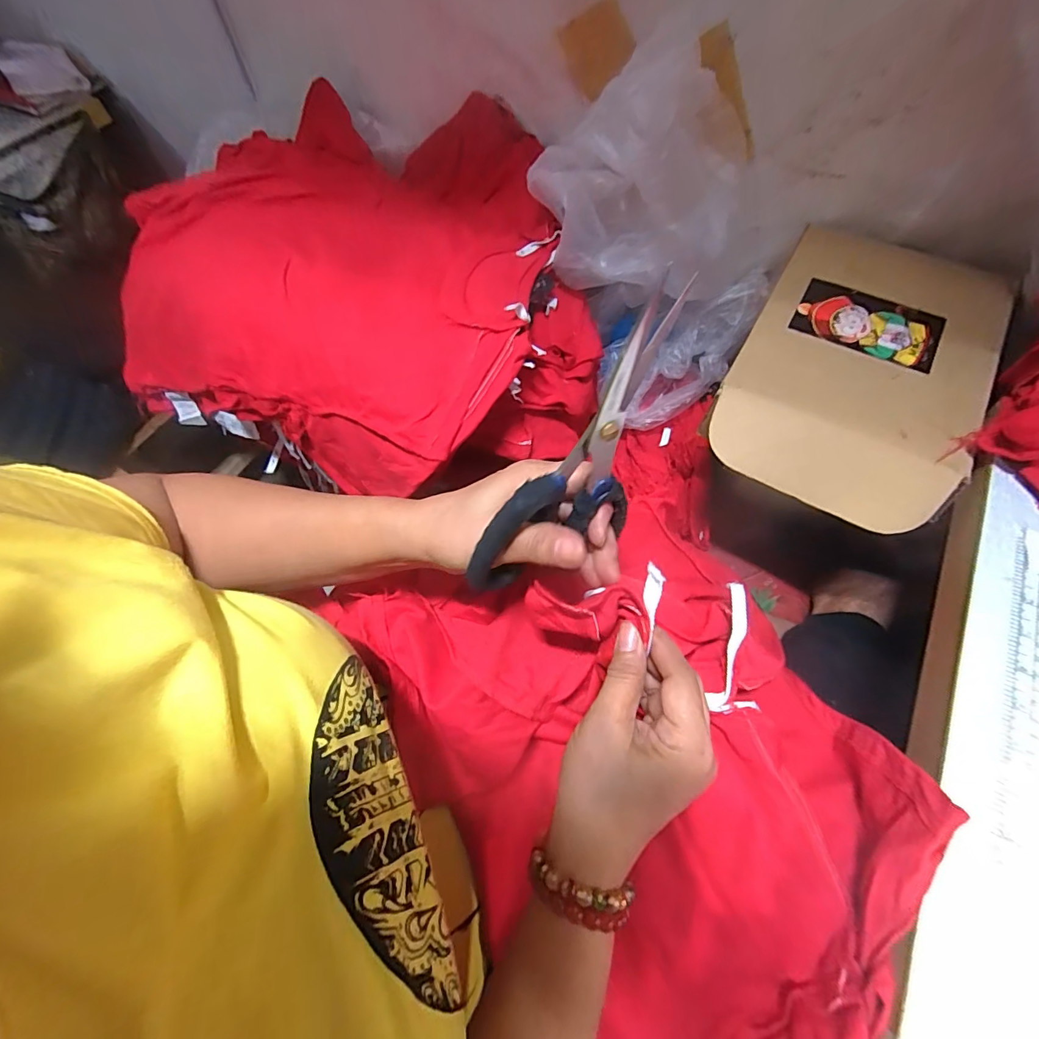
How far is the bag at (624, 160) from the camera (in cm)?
46.3
